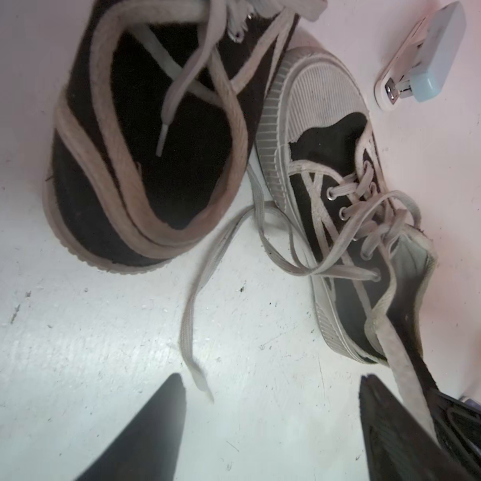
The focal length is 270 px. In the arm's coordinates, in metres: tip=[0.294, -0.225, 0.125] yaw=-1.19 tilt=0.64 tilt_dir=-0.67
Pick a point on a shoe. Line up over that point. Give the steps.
Shoe: pixel (117, 167)
Where the gripper would land: (182, 291)
Offset right in the picture: about -0.039 m
Offset up in the picture: about 0.073 m
Picture right, in the arm's axes = (cos(yaw), sin(yaw)) = (cos(-1.19), sin(-1.19)) = (0.372, -0.928)
Picture up, in the arm's axes = (-sin(yaw), cos(yaw)) = (0.928, 0.372)
Move = offset right * picture right + offset up * picture up = -0.039 * (0.372, -0.928) + 0.073 * (0.928, 0.372) = (0.053, 0.063) m
New position = tip + move = (0.294, -0.225) + (0.053, 0.063) = (0.347, -0.162) m
Distance to move = sqrt(0.053^2 + 0.063^2) = 0.082 m
Lined up before moving (within 0.02 m)? 0.082 >= 0.02, so no
